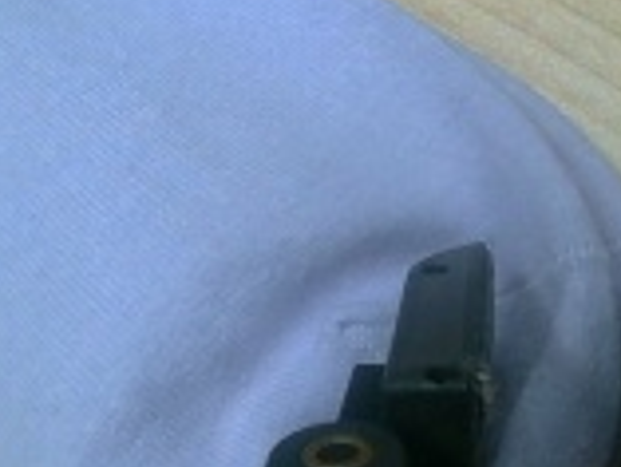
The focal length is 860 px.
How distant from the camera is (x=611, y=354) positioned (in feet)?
0.291

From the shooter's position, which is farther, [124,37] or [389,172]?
[124,37]

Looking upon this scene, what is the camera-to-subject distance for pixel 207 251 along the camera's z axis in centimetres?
10.2

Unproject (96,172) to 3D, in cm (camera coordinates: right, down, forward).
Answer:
(-2.5, -0.7, 11.3)

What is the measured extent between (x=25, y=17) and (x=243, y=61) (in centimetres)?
3.5

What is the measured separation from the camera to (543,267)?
9.4cm

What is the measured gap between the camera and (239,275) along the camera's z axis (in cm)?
10.0

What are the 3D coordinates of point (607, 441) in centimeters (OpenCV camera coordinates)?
(3.1, 2.2, 8.6)

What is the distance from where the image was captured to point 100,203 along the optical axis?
0.360ft

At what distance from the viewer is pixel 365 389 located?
0.080 meters

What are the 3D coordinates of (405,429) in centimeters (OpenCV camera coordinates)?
(0.8, 1.6, 7.1)

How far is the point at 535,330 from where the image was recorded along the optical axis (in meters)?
0.091

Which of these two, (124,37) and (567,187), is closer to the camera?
(567,187)

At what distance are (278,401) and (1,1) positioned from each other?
0.077 m

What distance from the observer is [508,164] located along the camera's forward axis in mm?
98

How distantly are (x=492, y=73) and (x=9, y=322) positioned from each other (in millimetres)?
67

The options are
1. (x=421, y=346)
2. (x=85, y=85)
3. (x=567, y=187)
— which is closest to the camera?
(x=421, y=346)

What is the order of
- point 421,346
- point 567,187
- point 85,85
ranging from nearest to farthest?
point 421,346 < point 567,187 < point 85,85

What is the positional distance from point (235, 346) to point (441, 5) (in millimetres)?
72

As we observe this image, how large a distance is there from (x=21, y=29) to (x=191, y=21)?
24 mm

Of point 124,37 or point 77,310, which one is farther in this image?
point 124,37

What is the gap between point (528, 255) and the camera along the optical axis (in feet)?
0.310
